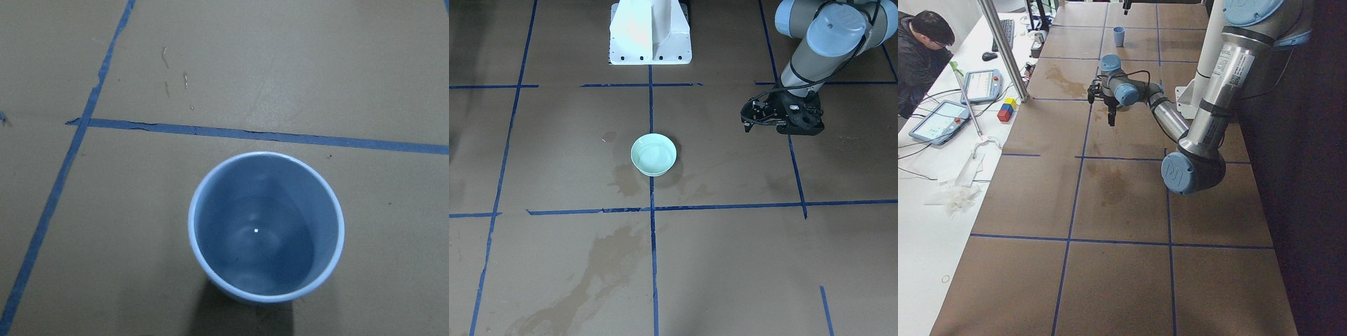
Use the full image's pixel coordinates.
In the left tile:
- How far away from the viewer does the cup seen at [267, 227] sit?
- 9.8 inches.
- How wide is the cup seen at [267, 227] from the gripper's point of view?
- 3.1 inches.
